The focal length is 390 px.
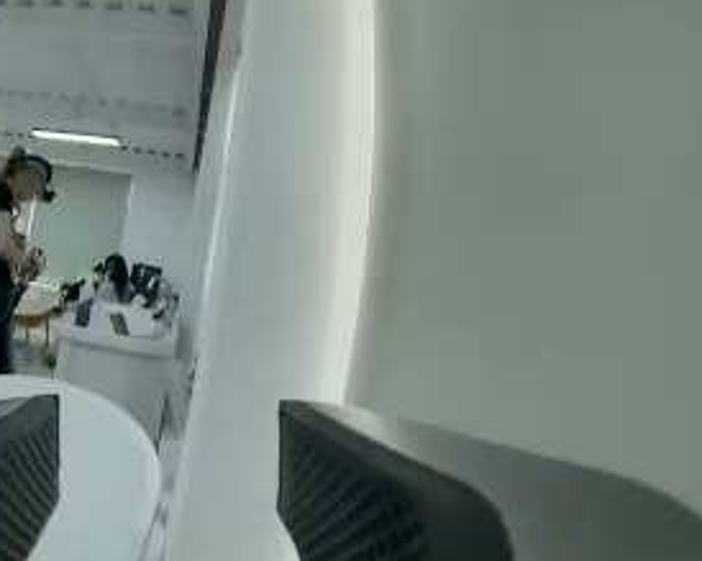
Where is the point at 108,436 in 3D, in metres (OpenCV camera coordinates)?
(-0.578, 0.438, 0.859)

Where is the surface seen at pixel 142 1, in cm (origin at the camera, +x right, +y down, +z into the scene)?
(-124.0, -189.2, 191.7)

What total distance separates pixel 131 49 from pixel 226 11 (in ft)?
3.577

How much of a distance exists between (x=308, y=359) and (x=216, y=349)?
0.392ft

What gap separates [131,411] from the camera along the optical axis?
1.325m

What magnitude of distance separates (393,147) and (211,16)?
2.354 metres

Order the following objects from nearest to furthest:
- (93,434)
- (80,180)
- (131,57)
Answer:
(93,434) < (131,57) < (80,180)

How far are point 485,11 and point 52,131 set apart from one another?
14.479ft

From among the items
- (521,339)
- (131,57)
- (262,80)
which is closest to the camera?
(521,339)

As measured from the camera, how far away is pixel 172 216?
388.1 centimetres

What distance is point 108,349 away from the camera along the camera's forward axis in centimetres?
127.1

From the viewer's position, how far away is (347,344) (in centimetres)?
53.5

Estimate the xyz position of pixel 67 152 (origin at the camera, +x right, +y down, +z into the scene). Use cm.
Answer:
(-303.3, -139.0, 332.2)

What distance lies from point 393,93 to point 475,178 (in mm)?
207

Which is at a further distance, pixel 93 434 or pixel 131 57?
pixel 131 57

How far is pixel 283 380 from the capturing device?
508 mm

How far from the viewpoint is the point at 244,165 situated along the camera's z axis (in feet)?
1.590

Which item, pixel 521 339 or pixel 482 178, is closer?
pixel 521 339

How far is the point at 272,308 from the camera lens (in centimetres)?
50.0

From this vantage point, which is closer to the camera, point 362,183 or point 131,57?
point 362,183

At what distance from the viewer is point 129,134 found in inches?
138.61

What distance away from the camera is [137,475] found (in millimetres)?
759

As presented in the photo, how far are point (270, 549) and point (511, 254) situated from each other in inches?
19.34
